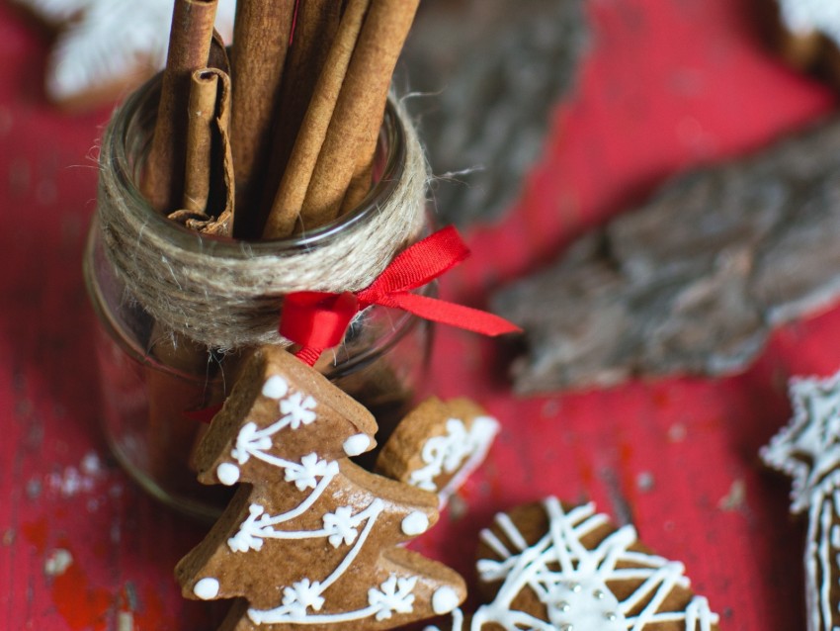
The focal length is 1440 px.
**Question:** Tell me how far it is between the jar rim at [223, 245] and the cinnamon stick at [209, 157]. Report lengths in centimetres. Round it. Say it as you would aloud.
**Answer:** Two centimetres

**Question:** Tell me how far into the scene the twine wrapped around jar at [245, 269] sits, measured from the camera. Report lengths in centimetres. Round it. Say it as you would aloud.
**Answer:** Twenty-nine centimetres

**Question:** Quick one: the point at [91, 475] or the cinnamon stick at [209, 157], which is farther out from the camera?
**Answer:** The point at [91, 475]

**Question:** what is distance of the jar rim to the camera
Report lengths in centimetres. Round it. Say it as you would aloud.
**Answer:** Twenty-nine centimetres

